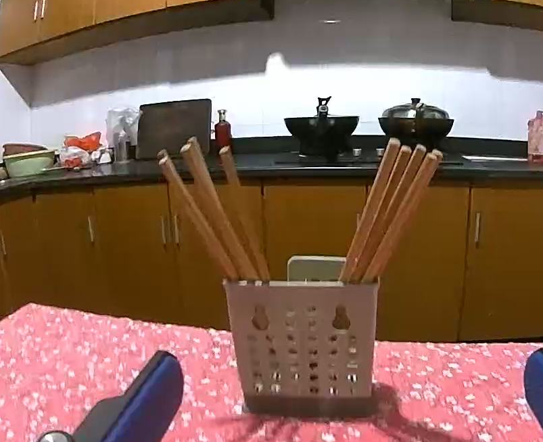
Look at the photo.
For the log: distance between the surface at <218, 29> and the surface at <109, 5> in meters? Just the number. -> 0.60
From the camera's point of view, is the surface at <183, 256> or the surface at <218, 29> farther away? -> surface at <218, 29>
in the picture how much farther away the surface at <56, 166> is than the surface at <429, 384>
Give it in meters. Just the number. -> 1.75
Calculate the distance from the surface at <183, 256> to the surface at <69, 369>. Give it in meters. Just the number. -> 1.18
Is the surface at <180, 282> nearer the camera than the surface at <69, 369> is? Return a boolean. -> False
